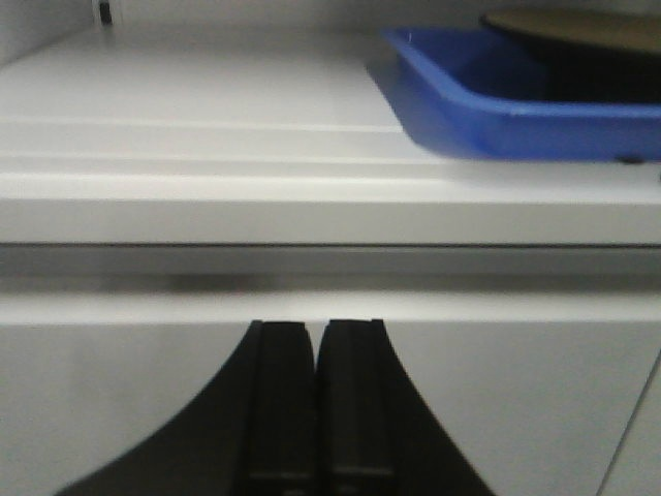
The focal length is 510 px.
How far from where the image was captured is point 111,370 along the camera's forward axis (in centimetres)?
27.3

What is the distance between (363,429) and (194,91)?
340 millimetres

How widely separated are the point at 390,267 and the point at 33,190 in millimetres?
171

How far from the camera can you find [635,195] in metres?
0.255

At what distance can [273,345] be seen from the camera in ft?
0.331

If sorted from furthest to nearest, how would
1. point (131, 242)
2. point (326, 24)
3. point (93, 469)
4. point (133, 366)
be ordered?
point (326, 24) → point (93, 469) → point (133, 366) → point (131, 242)

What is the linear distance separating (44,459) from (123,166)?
7.15 inches

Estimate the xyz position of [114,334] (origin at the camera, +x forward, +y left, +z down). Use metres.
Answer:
(0.263, 0.105, 0.055)

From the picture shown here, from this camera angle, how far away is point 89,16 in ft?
1.899

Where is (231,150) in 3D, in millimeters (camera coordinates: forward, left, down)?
(278, 47, -42)

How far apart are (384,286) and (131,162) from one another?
0.145 metres

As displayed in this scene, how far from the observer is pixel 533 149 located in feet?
0.873

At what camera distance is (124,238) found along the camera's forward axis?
9.40 inches

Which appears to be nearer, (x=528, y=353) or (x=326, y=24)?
(x=528, y=353)

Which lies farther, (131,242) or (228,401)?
(131,242)

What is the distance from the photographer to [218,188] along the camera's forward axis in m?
0.241

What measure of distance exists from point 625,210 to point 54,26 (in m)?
0.495

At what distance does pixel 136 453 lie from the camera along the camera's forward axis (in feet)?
0.227

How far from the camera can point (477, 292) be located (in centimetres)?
27.8

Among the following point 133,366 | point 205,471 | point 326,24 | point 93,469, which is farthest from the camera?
point 326,24

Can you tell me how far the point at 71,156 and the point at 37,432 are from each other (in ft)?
0.517

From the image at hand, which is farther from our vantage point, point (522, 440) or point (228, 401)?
point (522, 440)

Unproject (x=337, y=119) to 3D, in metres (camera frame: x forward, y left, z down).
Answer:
(0.329, -0.012, -0.070)
